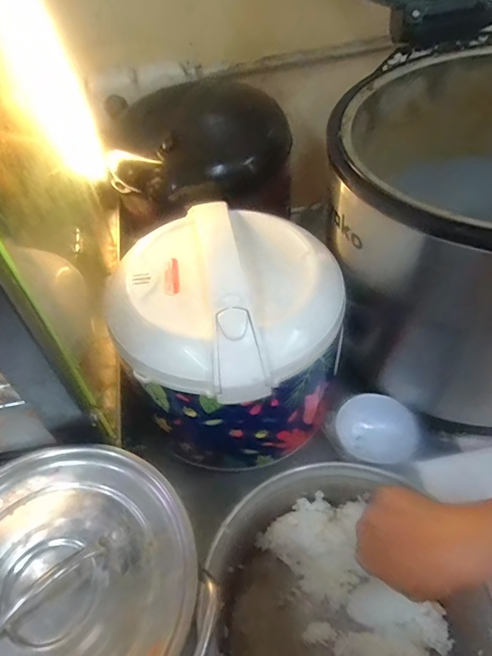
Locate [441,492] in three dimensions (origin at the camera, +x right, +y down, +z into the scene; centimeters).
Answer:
(22.0, 18.6, 53.0)

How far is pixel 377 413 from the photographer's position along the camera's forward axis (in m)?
0.581

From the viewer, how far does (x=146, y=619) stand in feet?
1.082

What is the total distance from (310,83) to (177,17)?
0.345 metres

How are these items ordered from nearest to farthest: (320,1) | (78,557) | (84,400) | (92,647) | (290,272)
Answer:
(92,647), (78,557), (84,400), (290,272), (320,1)

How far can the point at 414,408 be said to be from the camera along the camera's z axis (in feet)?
1.853

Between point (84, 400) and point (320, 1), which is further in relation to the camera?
point (320, 1)

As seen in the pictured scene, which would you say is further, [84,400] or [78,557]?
[84,400]

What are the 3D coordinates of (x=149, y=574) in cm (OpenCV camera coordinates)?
(-7.3, 18.7, 34.9)

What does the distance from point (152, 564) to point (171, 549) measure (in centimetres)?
1.7

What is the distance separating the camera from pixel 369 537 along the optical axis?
14.33 inches

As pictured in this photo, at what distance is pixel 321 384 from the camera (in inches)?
20.47

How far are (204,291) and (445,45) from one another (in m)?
0.448

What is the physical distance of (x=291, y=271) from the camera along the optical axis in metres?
0.475

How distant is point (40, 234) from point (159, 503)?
13.77 inches

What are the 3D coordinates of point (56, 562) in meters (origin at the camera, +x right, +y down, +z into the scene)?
(-0.149, 0.184, 0.360)

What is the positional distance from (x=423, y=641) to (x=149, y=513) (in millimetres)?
287

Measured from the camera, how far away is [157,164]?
2.046 ft

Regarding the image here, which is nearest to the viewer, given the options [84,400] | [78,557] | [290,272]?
[78,557]

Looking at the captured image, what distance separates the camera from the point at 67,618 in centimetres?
33.7

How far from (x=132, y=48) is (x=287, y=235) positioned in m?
0.850

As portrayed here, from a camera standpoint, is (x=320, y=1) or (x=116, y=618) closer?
(x=116, y=618)

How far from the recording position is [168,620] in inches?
12.84
